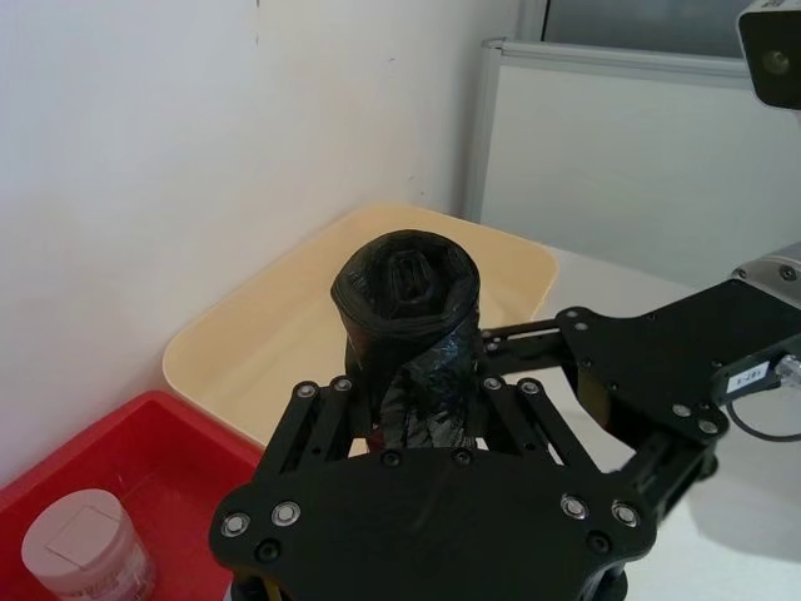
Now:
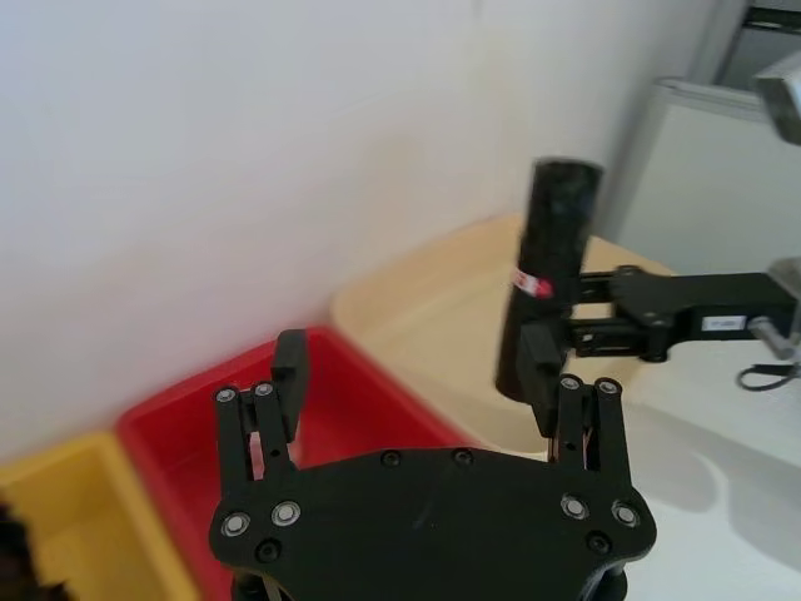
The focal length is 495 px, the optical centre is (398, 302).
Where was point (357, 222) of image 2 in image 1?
[170, 261]
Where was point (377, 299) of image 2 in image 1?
[224, 337]
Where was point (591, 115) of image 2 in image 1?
[425, 90]
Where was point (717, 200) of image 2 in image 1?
[564, 155]
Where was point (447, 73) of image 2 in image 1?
[238, 72]
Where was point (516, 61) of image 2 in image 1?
[322, 46]
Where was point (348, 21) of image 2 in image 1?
[72, 28]
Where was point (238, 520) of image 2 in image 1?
on the gripper
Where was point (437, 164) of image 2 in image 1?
[257, 175]
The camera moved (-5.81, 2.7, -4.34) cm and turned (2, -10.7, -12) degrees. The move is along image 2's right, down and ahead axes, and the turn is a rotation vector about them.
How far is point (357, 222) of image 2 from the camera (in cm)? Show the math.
Match in image 1: (170, 261)
Lens distortion: small
Without the rotation = (170, 261) rotated by (-2, 10.7, 12) degrees = (285, 246)
Shift in x = 285 − 357 = -72 px
Pixels from centre = 285 − 398 = -113 px
Depth = (focal length × move right − pixels from centre × move ahead) ÷ shift = (495 × (-5.81) − (-113) × (-4.34)) ÷ (-72) = (-2875.95 − 490.42) ÷ (-72) = -3366.37 ÷ (-72) = 46.8 cm
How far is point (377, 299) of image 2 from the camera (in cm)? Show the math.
Match in image 1: (224, 337)
Lens distortion: small
Without the rotation = (224, 337) rotated by (-2, 10.7, 12) degrees = (317, 326)
Shift in x = 317 − 377 = -60 px
Pixels from centre = 317 − 398 = -81 px
Depth = (focal length × move right − pixels from centre × move ahead) ÷ shift = (495 × (-5.81) − (-81) × (-4.34)) ÷ (-60) = (-2875.95 − 351.54) ÷ (-60) = -3227.49 ÷ (-60) = 53.8 cm
